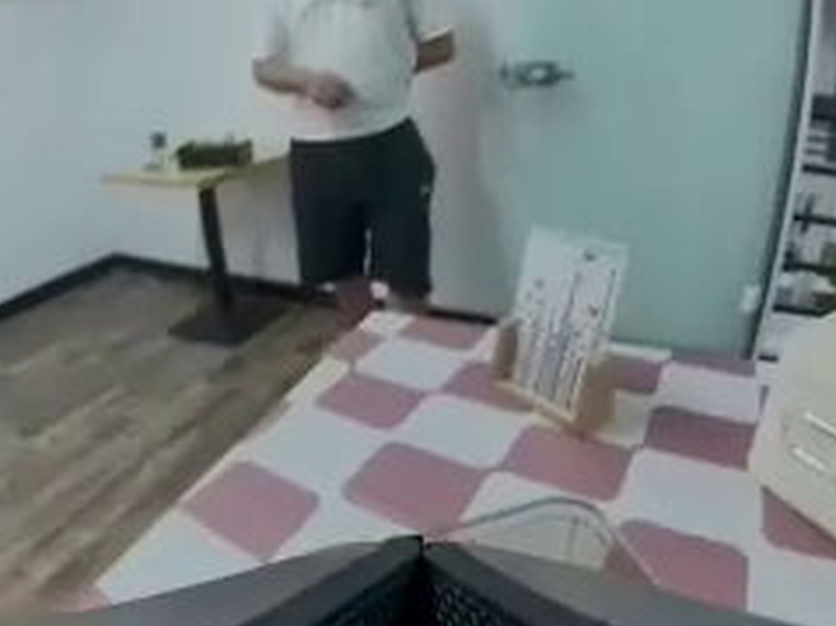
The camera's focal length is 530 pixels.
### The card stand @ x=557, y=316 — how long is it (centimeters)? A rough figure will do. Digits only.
15

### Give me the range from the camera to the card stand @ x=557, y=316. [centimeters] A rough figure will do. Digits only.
42

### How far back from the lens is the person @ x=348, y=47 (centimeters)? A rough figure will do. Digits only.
130

